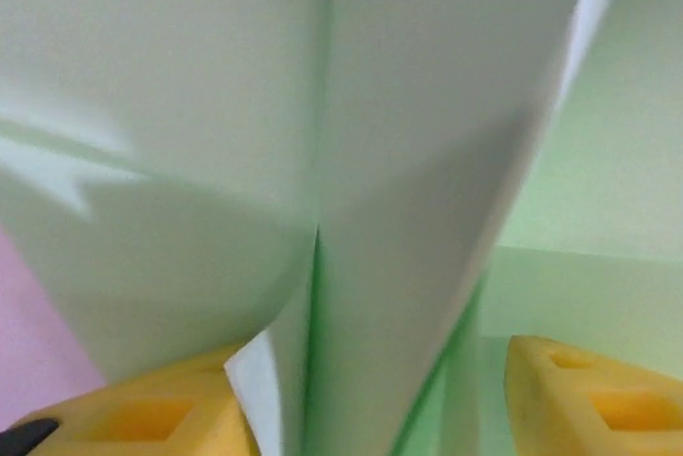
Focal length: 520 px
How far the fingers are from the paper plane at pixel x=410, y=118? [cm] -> Looks like 4.5 centimetres.
